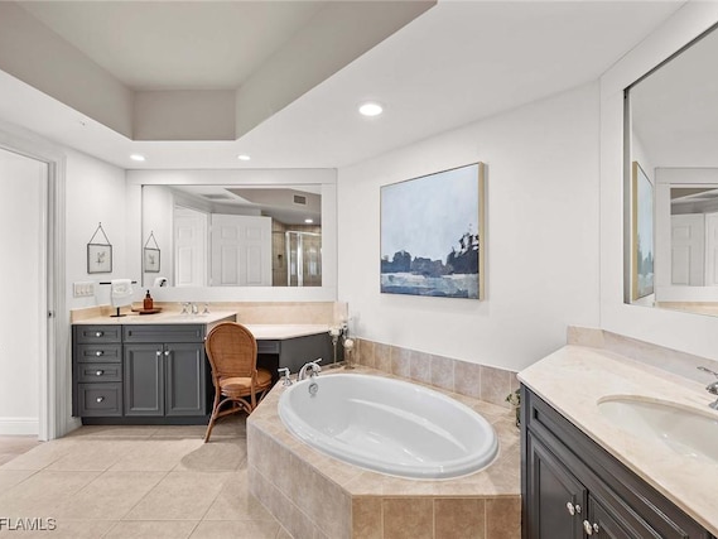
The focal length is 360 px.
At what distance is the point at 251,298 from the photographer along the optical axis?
11.7 ft

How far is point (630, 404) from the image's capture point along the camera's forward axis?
1175mm

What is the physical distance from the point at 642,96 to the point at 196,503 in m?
3.07

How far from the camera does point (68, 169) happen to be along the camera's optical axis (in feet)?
9.68

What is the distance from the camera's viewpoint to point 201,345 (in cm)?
299

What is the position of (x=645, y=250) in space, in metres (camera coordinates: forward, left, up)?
(1.51, -1.25, 0.08)

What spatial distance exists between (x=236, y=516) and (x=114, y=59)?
2772 mm

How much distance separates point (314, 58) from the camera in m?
1.85

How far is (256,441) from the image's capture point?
2.04 metres

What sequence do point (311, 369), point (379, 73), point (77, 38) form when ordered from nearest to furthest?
point (379, 73) < point (77, 38) < point (311, 369)

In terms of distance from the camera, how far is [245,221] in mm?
3637

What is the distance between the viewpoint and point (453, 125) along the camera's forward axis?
7.81ft

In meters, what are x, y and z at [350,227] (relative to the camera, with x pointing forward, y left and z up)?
(3.29, 0.08, 0.38)

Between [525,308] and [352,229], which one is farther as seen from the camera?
[352,229]

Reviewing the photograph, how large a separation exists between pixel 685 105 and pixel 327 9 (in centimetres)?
161

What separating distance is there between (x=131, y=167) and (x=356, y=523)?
3631 millimetres

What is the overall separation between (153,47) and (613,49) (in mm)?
2405

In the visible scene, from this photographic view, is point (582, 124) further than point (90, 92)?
No

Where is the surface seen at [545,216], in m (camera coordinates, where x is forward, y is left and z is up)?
(1.99, -1.07, 0.30)

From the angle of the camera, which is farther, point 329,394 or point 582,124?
point 329,394

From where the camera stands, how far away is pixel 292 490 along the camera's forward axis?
5.76 feet

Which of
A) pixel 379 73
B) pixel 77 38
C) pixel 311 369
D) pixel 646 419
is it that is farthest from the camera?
pixel 311 369

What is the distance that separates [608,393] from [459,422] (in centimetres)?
106
